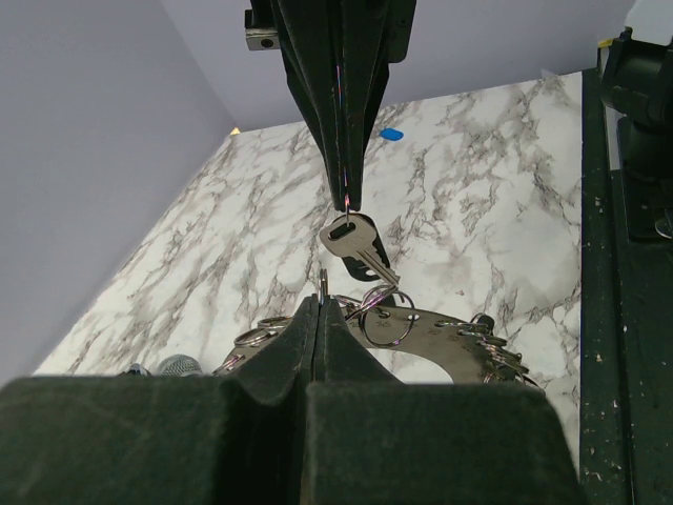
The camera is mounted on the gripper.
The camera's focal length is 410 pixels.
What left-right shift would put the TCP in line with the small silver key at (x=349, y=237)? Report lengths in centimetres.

right 1.1

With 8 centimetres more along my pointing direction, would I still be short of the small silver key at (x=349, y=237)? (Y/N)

N

